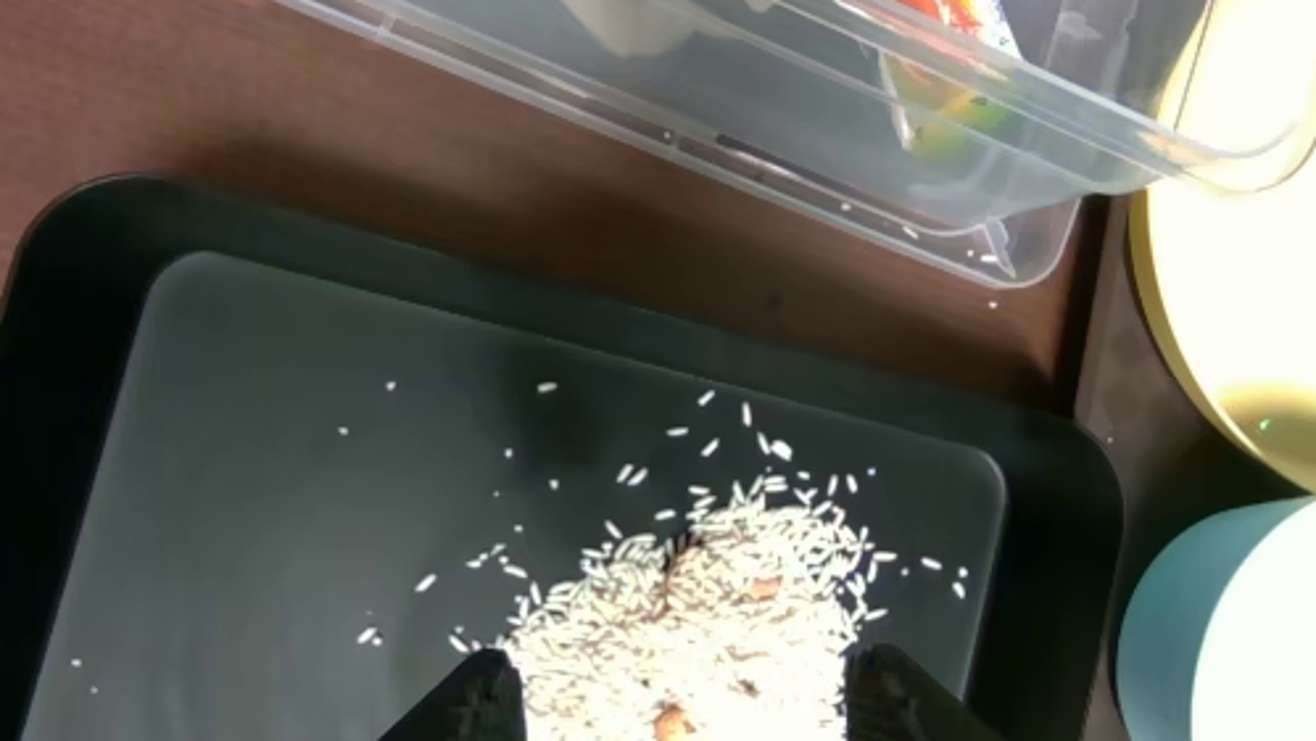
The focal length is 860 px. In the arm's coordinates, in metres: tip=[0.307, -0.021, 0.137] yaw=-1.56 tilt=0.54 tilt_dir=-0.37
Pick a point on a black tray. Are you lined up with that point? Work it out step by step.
Black tray: pixel (138, 689)
Going straight down, the gripper lands at: (558, 535)
Error right in the picture ≈ -0.104 m
Error up in the picture ≈ -0.038 m
Picture right, in the arm's axes = (cos(yaw), sin(yaw)) = (cos(-1.56), sin(-1.56)) = (0.011, -1.000)
Picture up, in the arm's axes = (-sin(yaw), cos(yaw)) = (1.000, 0.011)
Move = error right * picture right + error up * picture up = -0.104 * (0.011, -1.000) + (-0.038) * (1.000, 0.011) = (-0.039, 0.104) m
Goal = tip + move = (0.307, -0.021) + (-0.039, 0.104) = (0.268, 0.083) m
Length of the move = sqrt((-0.039)^2 + 0.104^2) = 0.111 m
Lined up (within 0.02 m)? 0.111 >= 0.02, so no
